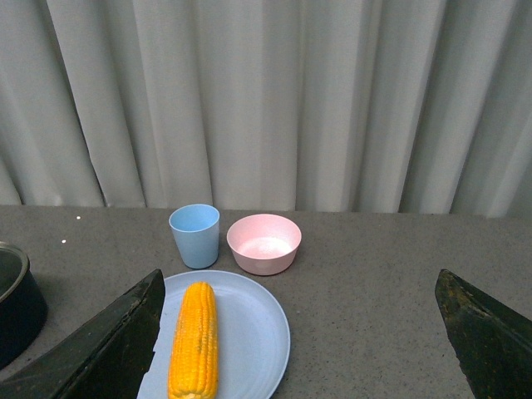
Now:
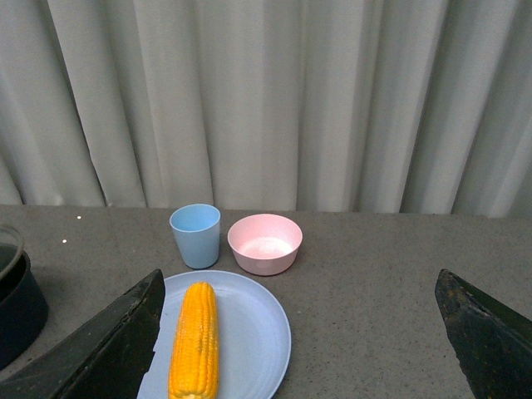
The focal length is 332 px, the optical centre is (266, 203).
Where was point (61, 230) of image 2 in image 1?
[61, 231]
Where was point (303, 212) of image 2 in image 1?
[302, 212]
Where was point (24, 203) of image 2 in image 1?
[23, 203]
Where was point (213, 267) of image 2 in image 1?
[212, 267]
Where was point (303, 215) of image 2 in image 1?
[302, 215]
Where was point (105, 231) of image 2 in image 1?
[104, 231]
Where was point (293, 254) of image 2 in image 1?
[292, 254]
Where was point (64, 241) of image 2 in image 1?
[63, 241]
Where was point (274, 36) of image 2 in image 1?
[273, 36]
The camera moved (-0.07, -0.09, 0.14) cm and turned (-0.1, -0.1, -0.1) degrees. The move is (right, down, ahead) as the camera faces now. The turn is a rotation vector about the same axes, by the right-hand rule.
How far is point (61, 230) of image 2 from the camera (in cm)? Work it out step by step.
Match in image 1: (61, 231)
Lens distortion: small
Without the rotation = (61, 231) rotated by (0.1, 0.1, 0.1) degrees = (62, 230)
Disparity in x = 62 - 61 = 1 px, too small to triangulate
Estimated depth ≈ 62.2 cm
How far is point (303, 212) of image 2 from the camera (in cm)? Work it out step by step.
Match in image 1: (302, 212)
Lens distortion: small
Without the rotation = (302, 212) rotated by (0.1, 0.1, 0.1) degrees = (303, 211)
Disparity in y = 211 - 212 = -1 px, too small to triangulate
Estimated depth ≈ 67.0 cm
